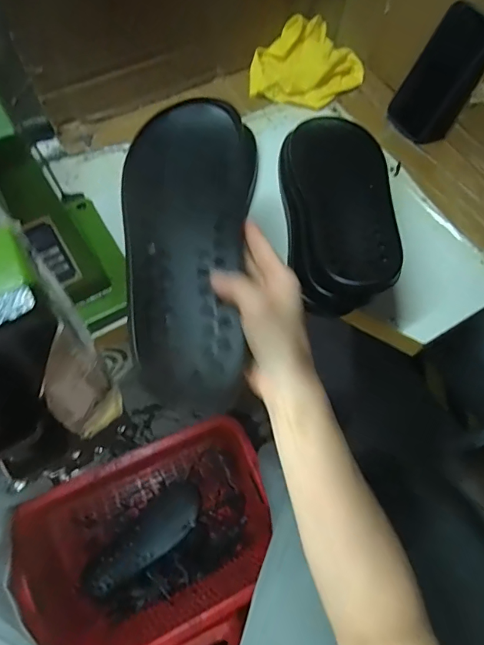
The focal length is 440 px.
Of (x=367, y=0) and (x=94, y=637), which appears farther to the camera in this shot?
(x=94, y=637)

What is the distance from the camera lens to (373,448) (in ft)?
4.140

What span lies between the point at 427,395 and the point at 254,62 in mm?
909

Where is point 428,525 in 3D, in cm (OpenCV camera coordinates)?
(46.9, 51.1, 111.4)

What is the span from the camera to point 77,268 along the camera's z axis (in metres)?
0.481

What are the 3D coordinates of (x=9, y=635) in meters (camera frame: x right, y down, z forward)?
(-0.269, 0.362, 0.511)

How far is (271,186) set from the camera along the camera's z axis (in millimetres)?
613

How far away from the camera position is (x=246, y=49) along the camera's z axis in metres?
0.696

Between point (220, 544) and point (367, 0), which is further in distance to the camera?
point (220, 544)

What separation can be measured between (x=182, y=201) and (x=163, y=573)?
2.905ft

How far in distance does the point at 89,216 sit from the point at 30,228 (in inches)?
5.75

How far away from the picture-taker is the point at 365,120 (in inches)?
26.94

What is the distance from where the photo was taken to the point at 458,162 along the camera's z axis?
648mm

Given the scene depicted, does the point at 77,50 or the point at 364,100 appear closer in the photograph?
the point at 77,50

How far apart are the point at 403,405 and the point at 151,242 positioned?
103.7 cm

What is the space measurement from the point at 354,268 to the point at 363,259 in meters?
0.015

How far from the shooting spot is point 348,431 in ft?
4.292

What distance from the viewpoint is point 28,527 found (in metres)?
0.946

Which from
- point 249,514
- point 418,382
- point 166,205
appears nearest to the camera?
point 166,205

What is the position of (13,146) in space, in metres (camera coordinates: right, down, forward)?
(-0.205, -0.157, 0.396)

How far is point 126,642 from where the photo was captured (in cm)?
88.9

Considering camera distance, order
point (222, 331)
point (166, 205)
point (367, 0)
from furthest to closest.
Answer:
point (367, 0), point (166, 205), point (222, 331)

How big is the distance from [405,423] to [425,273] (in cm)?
74.8
